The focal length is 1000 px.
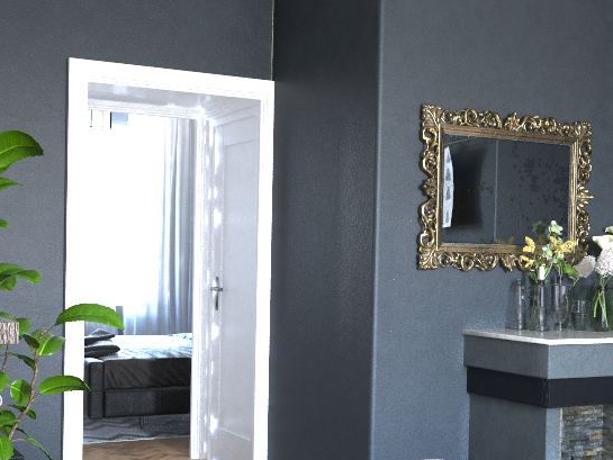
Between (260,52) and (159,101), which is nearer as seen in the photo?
(260,52)

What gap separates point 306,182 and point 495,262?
106 centimetres

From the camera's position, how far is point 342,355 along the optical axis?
4.80 m

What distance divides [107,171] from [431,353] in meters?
5.83

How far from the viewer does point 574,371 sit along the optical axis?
432 cm

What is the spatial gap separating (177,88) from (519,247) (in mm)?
1967

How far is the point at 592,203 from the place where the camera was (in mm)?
5188

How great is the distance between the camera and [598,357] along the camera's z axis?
439 centimetres

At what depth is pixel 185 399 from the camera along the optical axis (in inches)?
282

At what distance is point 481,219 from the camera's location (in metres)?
4.83

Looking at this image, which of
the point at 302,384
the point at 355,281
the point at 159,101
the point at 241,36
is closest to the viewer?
the point at 355,281

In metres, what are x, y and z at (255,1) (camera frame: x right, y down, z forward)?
(-0.28, -1.25, 5.57)

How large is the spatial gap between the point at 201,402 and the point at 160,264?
3870mm

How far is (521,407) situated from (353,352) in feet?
2.68

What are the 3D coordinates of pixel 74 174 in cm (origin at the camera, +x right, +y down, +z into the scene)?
(-116, -27, 504)

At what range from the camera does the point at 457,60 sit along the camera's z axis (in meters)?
4.80

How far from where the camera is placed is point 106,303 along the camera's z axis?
9710 mm

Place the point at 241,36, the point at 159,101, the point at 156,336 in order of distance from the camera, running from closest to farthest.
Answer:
1. the point at 241,36
2. the point at 159,101
3. the point at 156,336

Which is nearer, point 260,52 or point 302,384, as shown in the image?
point 302,384

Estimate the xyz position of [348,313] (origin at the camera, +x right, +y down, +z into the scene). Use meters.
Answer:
(0.20, 0.40, 4.76)

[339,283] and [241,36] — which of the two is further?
[241,36]

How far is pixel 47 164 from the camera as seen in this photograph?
502 centimetres

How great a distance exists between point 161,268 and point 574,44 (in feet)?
19.0
